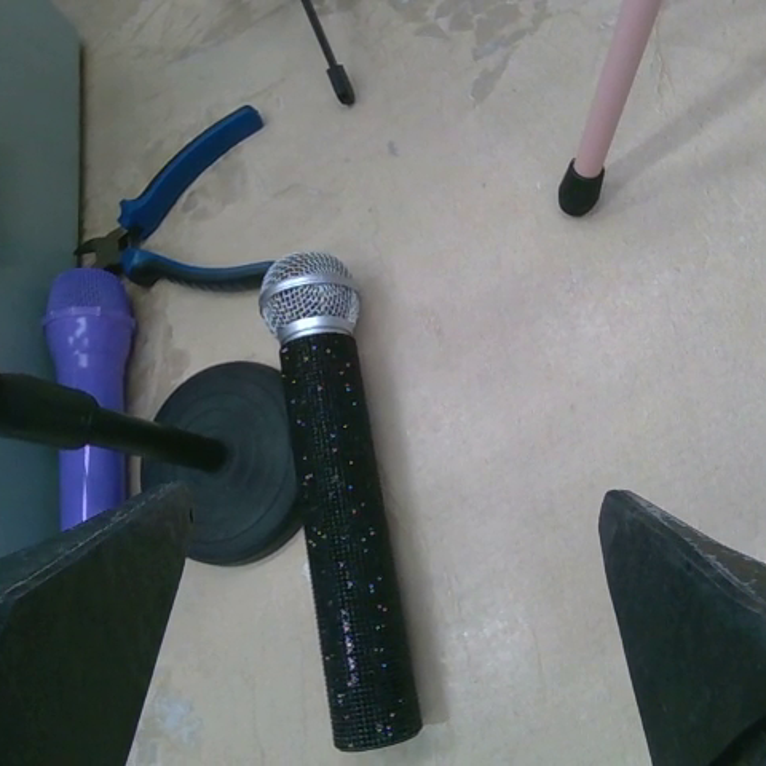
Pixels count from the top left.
### A point further along the ray from the black-silver microphone near (308, 294) past the purple plastic microphone near (88, 319) lies on which side of the purple plastic microphone near (88, 319), right or left?
left

### Which of the black-silver microphone near (308, 294) or the purple plastic microphone near (88, 319) would a right-to-left scan of the image pass over second?
the purple plastic microphone

